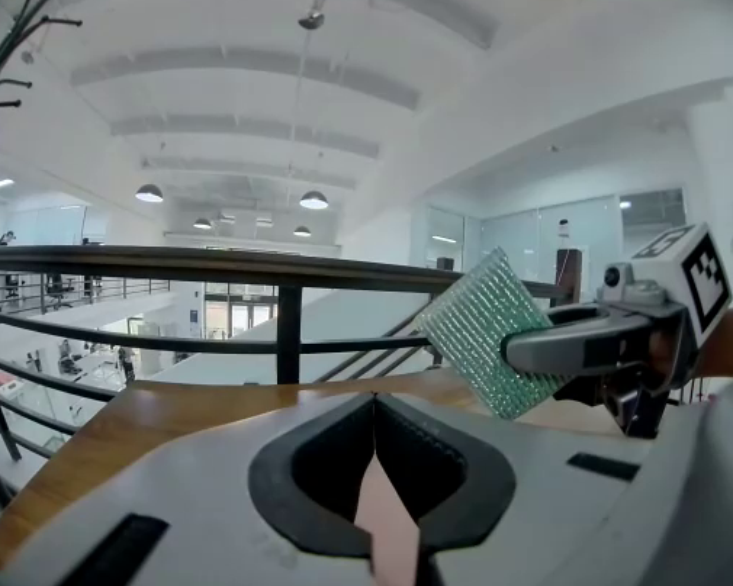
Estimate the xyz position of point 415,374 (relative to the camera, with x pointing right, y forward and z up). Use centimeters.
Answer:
(13.3, 56.8, -22.3)

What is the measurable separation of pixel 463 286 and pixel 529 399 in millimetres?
97

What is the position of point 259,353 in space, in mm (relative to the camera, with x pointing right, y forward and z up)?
(-279, 530, -157)

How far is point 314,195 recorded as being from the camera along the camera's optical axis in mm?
3683

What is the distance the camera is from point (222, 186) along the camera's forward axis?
183.87 inches

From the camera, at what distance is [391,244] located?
13.286ft

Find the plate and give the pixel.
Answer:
(392,535)

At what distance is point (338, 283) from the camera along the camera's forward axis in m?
0.568

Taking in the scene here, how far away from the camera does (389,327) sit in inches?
95.52

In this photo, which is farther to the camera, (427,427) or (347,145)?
(347,145)

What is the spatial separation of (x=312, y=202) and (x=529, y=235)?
399.4cm

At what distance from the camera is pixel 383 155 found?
13.164ft

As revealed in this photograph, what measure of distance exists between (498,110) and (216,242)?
6.366 metres

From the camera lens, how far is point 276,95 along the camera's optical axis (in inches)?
100.79

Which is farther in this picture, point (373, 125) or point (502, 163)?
point (373, 125)

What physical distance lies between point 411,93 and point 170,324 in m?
6.804

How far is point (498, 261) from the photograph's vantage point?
0.445 ft

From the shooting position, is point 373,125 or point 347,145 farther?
point 347,145
